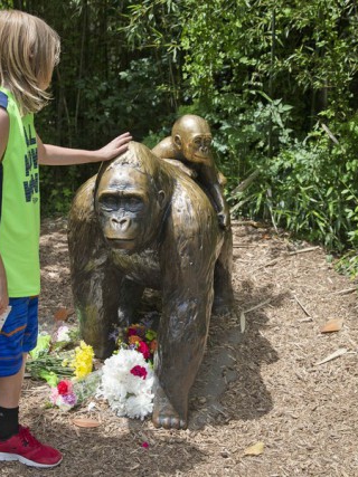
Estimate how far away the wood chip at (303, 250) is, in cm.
485.2
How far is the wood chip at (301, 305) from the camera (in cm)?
412.5
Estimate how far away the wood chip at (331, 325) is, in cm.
389.3
